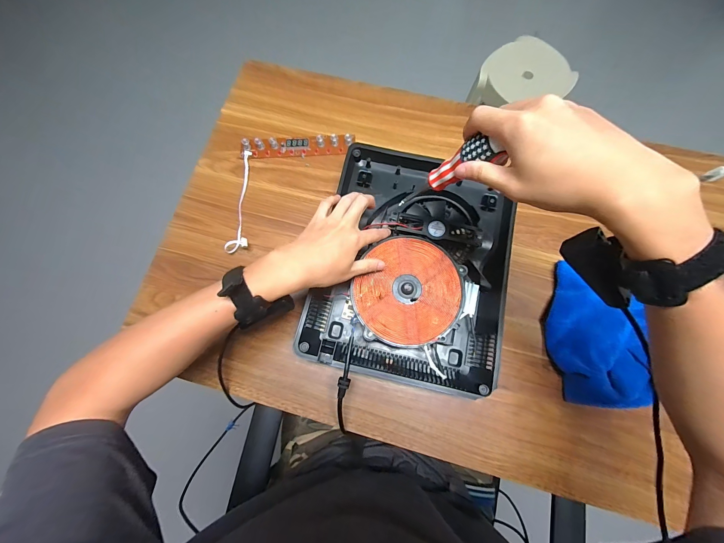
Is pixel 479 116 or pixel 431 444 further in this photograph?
pixel 431 444

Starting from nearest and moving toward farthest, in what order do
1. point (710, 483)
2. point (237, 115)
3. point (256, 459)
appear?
point (710, 483), point (256, 459), point (237, 115)

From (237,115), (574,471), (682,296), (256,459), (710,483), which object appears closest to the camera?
(682,296)

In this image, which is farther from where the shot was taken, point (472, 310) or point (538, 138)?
point (472, 310)

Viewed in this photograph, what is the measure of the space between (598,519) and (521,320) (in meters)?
0.335

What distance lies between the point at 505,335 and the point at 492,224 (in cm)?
17.2

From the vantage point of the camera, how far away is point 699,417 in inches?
8.78

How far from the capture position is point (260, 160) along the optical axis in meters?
0.545

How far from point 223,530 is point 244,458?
9.04 inches

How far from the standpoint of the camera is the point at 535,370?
17.65 inches

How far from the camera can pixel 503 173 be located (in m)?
0.258

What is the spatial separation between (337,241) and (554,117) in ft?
0.784

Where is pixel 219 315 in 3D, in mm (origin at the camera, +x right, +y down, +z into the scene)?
(-149, 46, 317)

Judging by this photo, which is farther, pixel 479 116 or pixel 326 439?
pixel 326 439

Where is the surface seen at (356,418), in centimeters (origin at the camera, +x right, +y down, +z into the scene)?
(-0.8, 21.4, 44.1)

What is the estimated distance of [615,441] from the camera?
43.4cm

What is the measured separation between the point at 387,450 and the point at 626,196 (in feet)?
1.700

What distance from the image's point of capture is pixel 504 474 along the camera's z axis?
422 millimetres

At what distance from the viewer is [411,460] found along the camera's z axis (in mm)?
538

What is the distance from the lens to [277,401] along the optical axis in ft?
1.478

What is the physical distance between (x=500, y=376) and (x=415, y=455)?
0.758ft

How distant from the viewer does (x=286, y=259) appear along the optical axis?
33.8cm

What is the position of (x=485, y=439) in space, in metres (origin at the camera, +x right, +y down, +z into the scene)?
(0.175, 0.238, 0.431)
